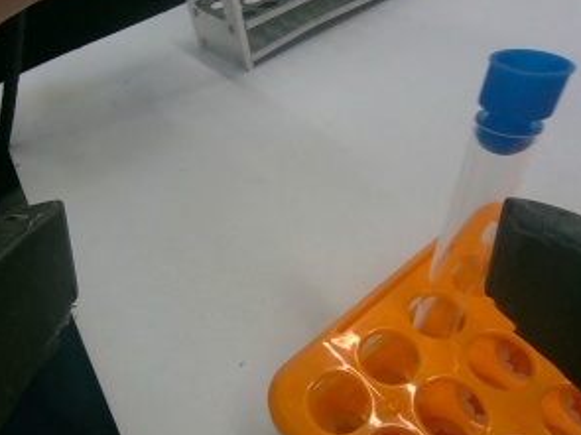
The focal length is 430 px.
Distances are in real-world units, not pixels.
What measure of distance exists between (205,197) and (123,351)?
11.2 cm

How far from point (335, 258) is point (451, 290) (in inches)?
3.71

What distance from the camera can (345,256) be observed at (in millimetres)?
230

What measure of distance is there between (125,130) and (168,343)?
21.9 centimetres

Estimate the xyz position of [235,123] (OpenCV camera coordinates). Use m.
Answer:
(-0.044, -0.075, 0.338)

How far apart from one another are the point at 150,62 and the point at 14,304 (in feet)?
1.43

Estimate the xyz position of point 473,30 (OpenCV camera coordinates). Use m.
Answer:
(0.156, -0.161, 0.382)

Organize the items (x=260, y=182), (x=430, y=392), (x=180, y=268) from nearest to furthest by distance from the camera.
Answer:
(x=430, y=392), (x=180, y=268), (x=260, y=182)

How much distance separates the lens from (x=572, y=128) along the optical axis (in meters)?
0.28

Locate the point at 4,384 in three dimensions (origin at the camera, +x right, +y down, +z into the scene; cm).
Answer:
(-4.5, 2.6, 6.3)

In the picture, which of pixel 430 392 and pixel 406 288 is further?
pixel 406 288

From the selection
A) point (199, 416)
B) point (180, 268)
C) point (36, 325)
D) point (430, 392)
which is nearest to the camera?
point (36, 325)

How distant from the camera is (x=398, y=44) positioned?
15.16 inches

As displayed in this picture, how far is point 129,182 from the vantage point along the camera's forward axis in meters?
0.31

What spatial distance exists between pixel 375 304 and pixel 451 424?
42mm

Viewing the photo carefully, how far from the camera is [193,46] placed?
0.45 meters

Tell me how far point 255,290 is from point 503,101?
0.15 metres

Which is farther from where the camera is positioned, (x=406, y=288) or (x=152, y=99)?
(x=152, y=99)

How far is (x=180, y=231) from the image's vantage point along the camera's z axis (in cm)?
26.2

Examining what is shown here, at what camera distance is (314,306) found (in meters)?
0.21

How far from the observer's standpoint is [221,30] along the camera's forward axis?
39.4cm

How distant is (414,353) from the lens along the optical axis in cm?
14.0

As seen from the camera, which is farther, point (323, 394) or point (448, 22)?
point (448, 22)
